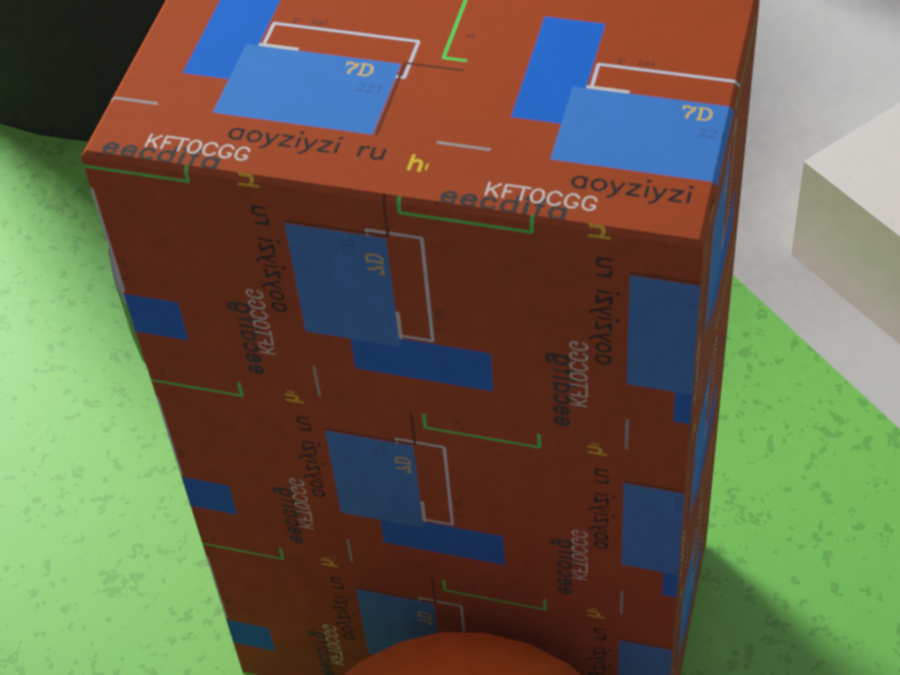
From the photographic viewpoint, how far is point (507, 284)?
0.856ft

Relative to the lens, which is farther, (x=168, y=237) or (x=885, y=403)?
(x=885, y=403)

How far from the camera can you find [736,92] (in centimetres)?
26.3

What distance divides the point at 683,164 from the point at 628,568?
9.0 centimetres

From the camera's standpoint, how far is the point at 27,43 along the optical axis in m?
0.47

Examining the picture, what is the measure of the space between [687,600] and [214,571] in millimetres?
98

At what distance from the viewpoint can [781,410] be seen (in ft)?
1.40

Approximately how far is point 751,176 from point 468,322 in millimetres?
227

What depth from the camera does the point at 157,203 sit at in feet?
0.88

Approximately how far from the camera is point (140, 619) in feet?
1.31

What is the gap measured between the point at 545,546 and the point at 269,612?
0.246 feet

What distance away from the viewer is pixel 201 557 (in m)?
0.41

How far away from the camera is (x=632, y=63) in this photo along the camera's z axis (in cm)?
26.8

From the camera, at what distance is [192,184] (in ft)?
0.86

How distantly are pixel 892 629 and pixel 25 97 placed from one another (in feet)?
0.91

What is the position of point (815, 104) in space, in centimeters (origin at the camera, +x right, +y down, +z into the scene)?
(10.4, -6.6, 49.5)

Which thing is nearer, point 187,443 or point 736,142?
point 736,142

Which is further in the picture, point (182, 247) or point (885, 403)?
point (885, 403)

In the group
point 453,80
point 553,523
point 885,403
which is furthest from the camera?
point 885,403

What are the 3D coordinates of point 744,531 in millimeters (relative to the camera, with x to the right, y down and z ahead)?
(69, 45, 405)

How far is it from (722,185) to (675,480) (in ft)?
0.17

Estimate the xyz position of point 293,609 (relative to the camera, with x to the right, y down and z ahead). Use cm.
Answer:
(-3.2, 5.6, 35.8)

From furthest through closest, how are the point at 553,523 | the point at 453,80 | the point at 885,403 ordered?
the point at 885,403 > the point at 553,523 > the point at 453,80
